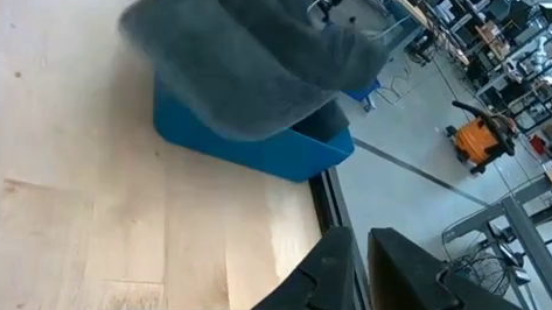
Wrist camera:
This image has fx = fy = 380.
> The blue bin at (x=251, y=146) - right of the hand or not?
no
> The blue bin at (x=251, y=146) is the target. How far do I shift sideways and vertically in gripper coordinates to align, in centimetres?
7.4 centimetres left, then 4.0 centimetres down
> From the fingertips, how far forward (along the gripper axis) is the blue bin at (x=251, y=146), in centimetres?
22.5 centimetres
